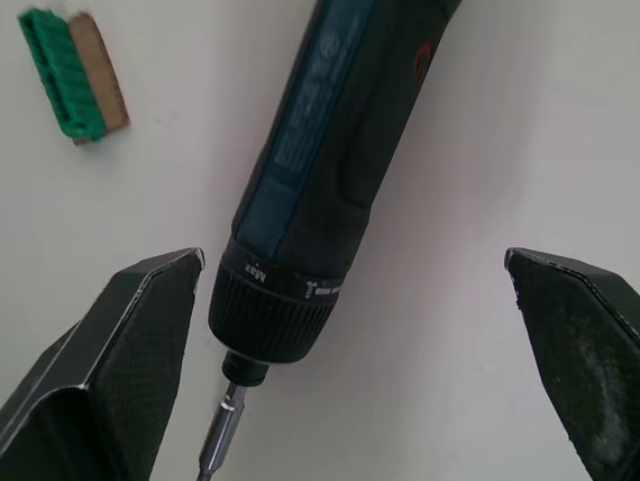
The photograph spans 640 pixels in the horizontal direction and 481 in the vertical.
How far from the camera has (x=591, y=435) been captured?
7.3 cm

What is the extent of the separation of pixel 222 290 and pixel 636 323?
0.332ft

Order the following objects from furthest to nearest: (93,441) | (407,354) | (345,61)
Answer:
(407,354)
(345,61)
(93,441)

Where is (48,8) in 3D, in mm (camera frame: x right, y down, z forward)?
(-113, -96, 181)

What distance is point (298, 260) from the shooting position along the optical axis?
124 mm

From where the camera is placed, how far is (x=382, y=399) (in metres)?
0.163

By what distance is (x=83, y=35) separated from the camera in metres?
0.169

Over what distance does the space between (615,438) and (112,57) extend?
20.0 centimetres

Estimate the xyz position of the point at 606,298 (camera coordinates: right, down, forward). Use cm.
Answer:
(4.6, 0.9, 7.0)

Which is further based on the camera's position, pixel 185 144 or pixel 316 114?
pixel 185 144

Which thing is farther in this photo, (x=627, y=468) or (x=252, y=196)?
(x=252, y=196)

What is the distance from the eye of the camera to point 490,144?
0.139m

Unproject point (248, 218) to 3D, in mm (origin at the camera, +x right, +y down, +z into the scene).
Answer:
(-20, -6, 125)

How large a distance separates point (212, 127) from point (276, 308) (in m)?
0.081

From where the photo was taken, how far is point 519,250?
0.099 metres

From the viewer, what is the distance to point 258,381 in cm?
14.1

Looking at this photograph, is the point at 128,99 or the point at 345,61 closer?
the point at 345,61

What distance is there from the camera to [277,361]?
0.133 m

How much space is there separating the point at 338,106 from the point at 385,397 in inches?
4.18

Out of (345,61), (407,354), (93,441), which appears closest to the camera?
(93,441)

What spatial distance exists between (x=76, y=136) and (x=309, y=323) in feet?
0.379

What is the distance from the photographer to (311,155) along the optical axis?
116 millimetres

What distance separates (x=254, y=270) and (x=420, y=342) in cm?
6.7
